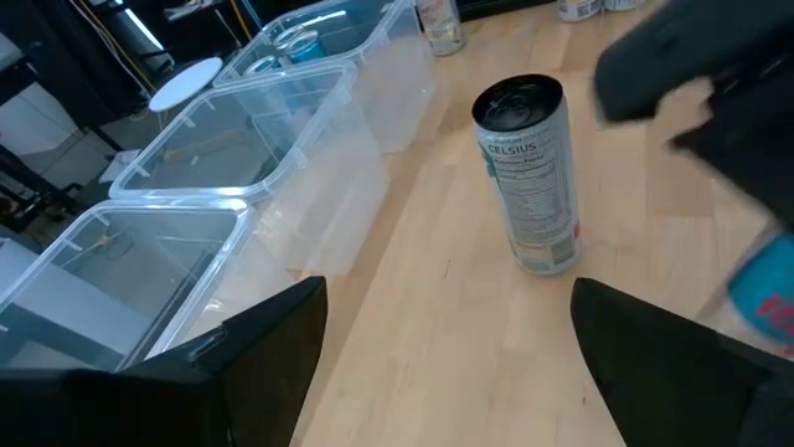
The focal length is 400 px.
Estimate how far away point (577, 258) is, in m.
0.331
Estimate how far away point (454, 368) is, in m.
0.316
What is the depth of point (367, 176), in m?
0.443
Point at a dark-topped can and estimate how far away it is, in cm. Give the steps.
Position in the image: (532, 174)
Edges: (495, 183), (573, 166)
Size in pixels = √((573 − 495)² + (183 − 166)²) = 80 px
True size ≈ 5.2 cm
Depth = focal length × true size / size in pixels = 400 × 5.2 / 80 = 26.0 cm
